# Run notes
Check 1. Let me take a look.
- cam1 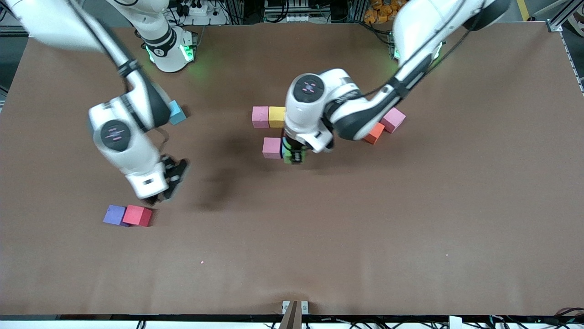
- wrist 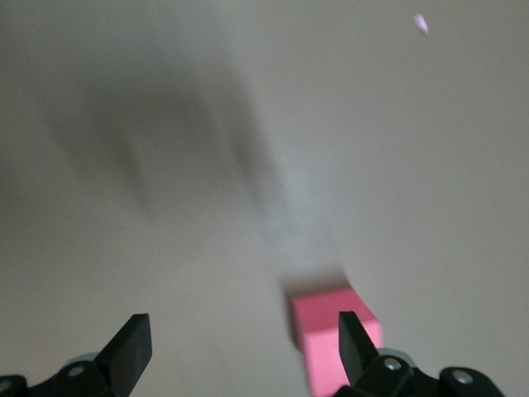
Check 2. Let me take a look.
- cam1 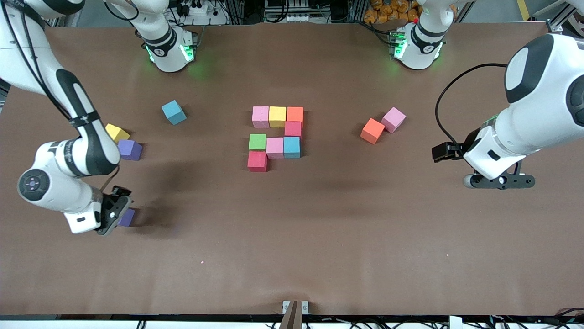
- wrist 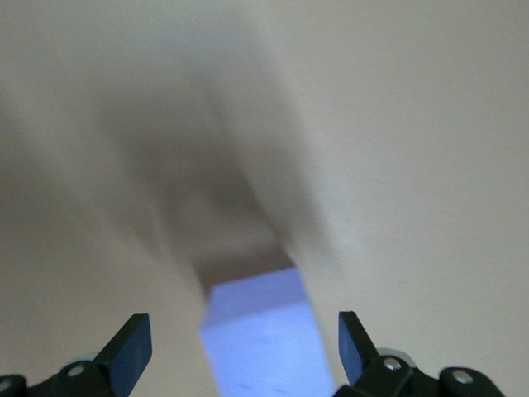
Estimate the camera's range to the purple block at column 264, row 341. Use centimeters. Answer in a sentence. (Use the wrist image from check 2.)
Relative to the camera, the purple block at column 264, row 341 sits at a depth of 16.0 cm.
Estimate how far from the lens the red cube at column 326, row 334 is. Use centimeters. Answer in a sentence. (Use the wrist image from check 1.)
The distance from the camera to the red cube at column 326, row 334 is 25.2 cm.
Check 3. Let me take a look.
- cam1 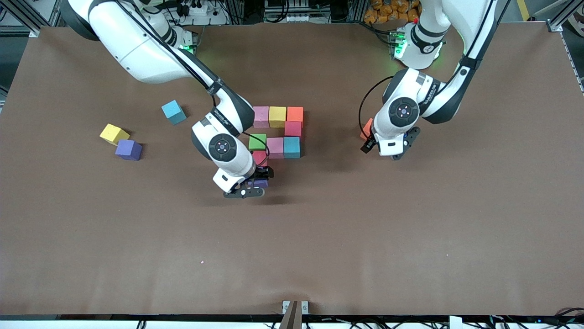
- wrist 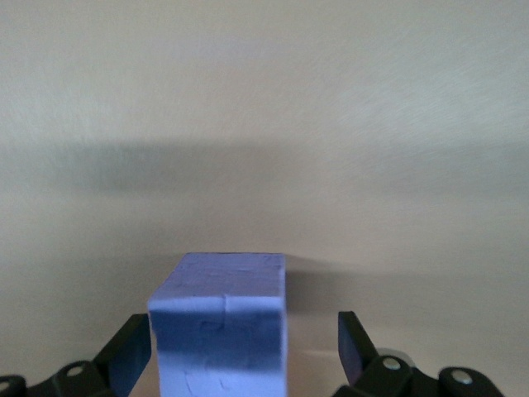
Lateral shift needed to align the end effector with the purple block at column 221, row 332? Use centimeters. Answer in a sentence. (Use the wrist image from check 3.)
Measured sideways from the fingers, the position of the purple block at column 221, row 332 is 0.8 cm left.
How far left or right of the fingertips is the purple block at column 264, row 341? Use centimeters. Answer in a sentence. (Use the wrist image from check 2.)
Seen from the wrist camera, the purple block at column 264, row 341 is offset from the fingertips by 1.0 cm right.
